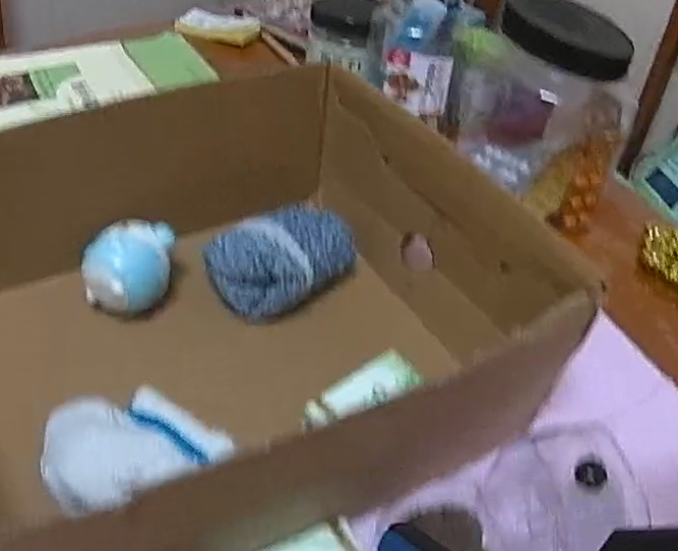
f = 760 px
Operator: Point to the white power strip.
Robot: white power strip not visible
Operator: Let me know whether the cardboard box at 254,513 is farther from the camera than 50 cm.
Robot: nope
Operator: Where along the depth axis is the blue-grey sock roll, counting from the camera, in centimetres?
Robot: ~39.1 cm
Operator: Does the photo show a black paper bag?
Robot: nope
